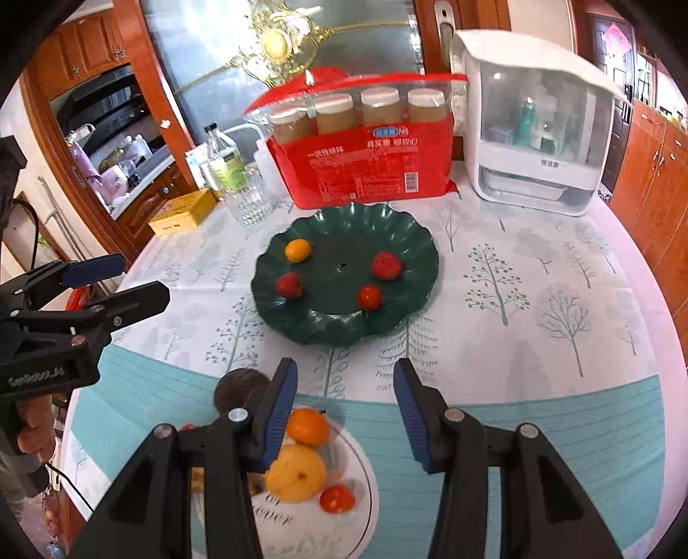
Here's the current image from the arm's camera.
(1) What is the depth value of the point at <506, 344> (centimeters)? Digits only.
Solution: 24.1
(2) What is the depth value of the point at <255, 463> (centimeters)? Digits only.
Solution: 6.0
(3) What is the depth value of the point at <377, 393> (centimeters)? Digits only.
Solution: 24.4
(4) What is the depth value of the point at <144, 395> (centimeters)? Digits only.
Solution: 28.2
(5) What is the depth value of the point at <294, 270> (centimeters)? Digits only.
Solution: 35.8
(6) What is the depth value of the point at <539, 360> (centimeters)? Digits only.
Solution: 21.9
